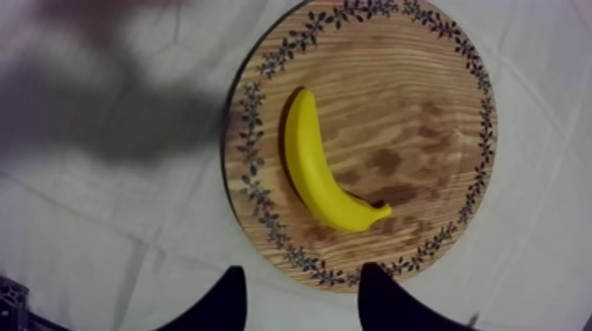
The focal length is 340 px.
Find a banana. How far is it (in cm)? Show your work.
Pixel: (313, 167)
Edge pixels: (282, 112), (364, 230)
Apparent span = sqrt((364 - 282)^2 + (230 - 112)^2) = 144 px
Physical span: about 14.0 cm
Depth = focal length * physical span / apparent span = 340 * 14.0 / 144 = 33.1 cm
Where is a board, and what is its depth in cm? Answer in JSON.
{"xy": [396, 114], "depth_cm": 34.0}
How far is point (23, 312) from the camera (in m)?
0.272
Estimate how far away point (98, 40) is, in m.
0.252
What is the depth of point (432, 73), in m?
0.341
